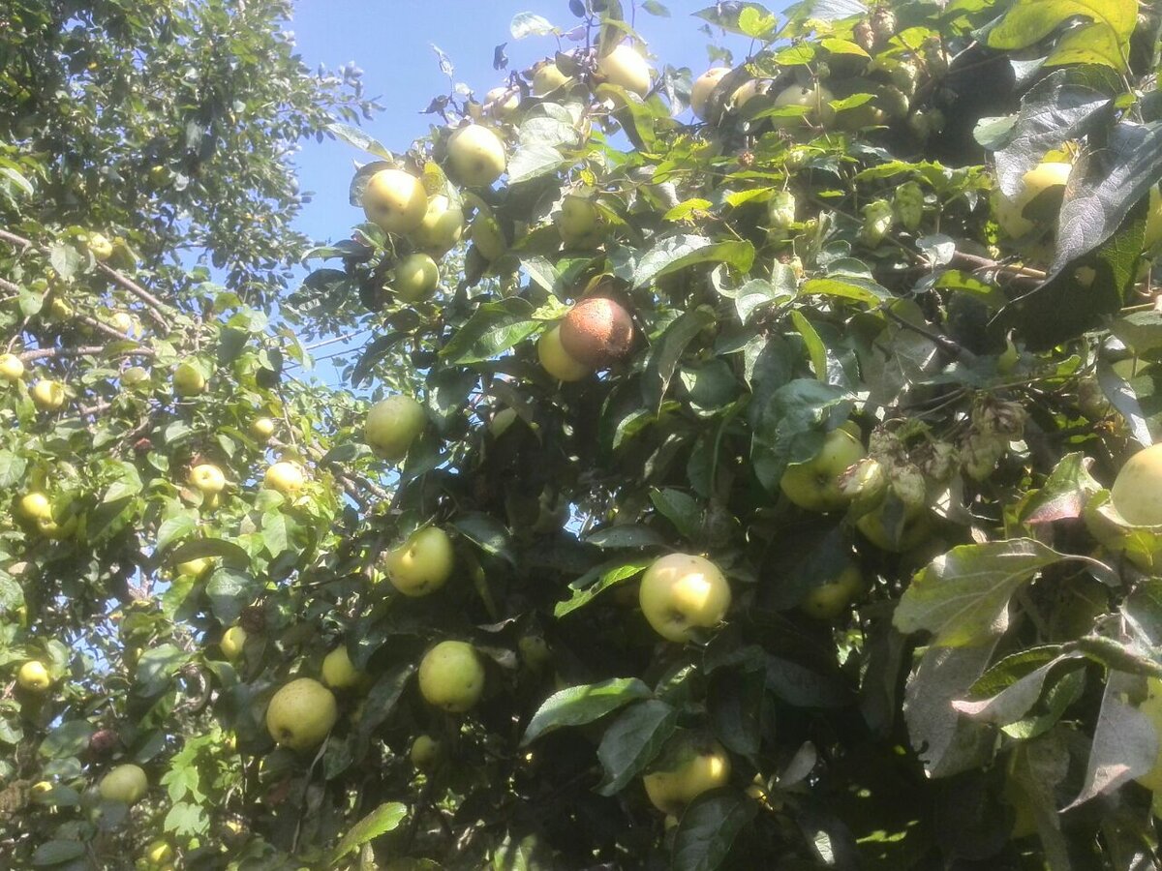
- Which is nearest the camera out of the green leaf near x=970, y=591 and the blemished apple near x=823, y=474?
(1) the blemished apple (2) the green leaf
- 2
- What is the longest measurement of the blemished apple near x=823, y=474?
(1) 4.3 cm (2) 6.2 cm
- 2
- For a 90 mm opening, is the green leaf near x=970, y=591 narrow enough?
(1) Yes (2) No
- 1
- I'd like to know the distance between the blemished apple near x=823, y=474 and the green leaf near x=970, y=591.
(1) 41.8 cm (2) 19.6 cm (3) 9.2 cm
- 2
